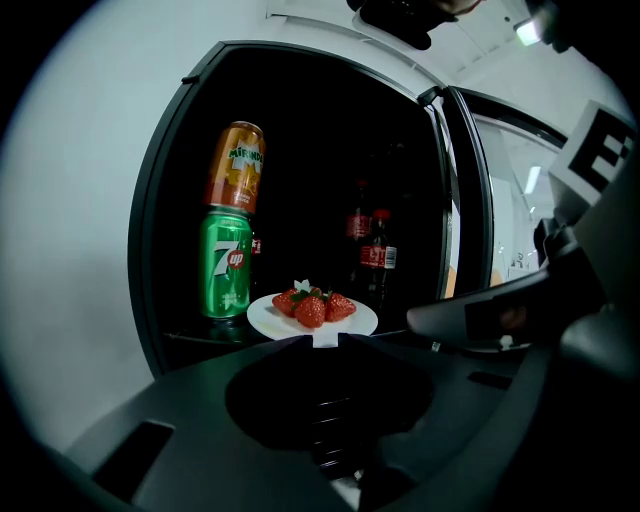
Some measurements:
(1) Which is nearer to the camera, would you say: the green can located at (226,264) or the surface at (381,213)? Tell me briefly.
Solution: The green can located at (226,264).
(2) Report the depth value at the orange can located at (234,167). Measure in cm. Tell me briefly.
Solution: Roughly 12.7 cm.
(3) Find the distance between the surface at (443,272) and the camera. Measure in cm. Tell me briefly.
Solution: That's 17.8 cm.
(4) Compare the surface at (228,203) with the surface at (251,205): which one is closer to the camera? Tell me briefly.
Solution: The surface at (228,203), by the look of it.
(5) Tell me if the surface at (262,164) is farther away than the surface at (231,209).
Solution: Yes.
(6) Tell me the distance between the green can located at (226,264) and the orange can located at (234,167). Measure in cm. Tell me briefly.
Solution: Roughly 9.8 cm.
